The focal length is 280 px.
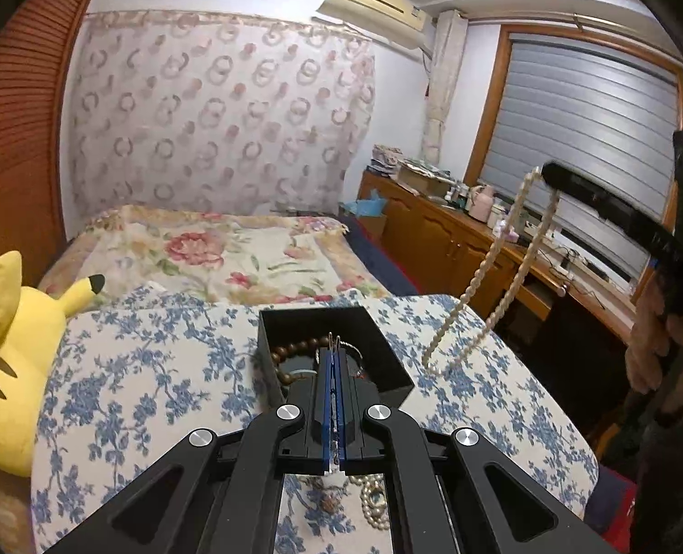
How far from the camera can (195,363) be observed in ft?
0.887

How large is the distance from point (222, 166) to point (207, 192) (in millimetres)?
228

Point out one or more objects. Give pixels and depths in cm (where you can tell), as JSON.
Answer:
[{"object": "yellow plush toy", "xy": [9, 355]}, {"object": "wooden cabinet", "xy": [447, 237], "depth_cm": 159.0}, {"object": "blue floral cloth", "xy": [151, 387], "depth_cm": 22.3}, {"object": "bed", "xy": [224, 255], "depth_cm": 101.9}, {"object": "thin silver chain necklace", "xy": [334, 341]}, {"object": "black jewelry box", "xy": [374, 346], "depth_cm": 31.7}]

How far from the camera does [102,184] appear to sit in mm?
1377

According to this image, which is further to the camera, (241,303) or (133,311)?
(241,303)

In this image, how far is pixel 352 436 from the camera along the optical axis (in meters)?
0.073

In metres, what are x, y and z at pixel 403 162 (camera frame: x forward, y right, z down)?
(1.843, 0.442, -0.813)

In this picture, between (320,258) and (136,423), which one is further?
(320,258)

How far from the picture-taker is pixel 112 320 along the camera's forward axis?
0.892ft

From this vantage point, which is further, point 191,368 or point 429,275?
point 429,275

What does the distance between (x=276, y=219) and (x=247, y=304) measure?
0.739m

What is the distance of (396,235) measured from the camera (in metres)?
1.997

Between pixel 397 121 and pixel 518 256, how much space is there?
162.3 cm

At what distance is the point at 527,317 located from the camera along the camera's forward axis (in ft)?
4.584

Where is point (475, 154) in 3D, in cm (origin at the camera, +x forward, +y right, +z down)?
(179.2, 100.8, -92.2)

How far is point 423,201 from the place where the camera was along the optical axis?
1.752m

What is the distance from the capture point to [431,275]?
171.7 cm

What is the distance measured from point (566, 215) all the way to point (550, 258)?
0.308 meters
